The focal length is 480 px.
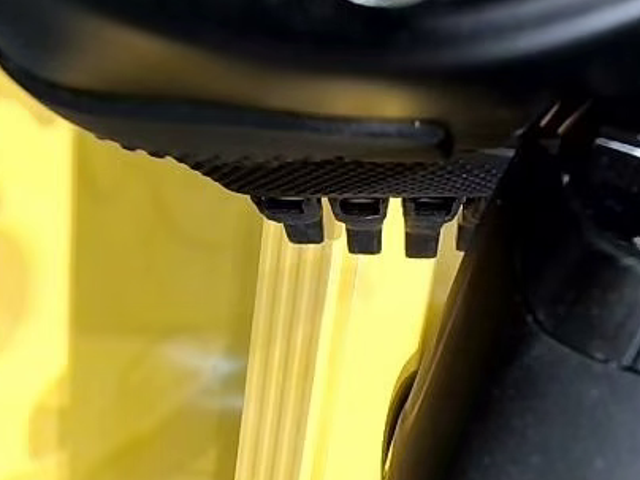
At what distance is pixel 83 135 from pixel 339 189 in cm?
48.7

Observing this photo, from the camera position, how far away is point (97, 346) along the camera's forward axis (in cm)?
56.0

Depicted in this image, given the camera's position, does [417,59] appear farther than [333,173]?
No

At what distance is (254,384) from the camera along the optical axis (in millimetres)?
273

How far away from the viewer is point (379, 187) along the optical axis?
0.087 meters

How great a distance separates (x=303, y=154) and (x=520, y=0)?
0.114 feet

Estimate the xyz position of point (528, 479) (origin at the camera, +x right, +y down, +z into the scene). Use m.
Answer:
(0.028, 0.033, 0.059)

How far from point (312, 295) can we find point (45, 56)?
0.629 ft

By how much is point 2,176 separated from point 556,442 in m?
0.524

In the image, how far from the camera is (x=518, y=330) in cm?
5.7

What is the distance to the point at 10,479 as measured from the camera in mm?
524

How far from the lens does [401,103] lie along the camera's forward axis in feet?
0.188

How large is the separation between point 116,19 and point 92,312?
55.2 centimetres

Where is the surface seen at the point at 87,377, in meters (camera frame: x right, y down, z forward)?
(-0.247, 0.151, 0.559)

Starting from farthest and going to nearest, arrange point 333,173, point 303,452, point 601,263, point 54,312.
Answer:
point 54,312 > point 303,452 > point 333,173 > point 601,263

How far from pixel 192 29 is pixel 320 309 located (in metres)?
0.199

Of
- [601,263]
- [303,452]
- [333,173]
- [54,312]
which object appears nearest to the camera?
[601,263]

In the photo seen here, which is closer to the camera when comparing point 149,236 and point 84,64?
point 84,64

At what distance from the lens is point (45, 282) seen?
20.26 inches

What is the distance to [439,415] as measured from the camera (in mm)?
70

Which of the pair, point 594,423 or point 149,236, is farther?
point 149,236

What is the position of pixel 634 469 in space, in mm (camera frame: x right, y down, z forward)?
(41, 30, 54)

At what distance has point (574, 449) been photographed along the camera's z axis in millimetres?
56
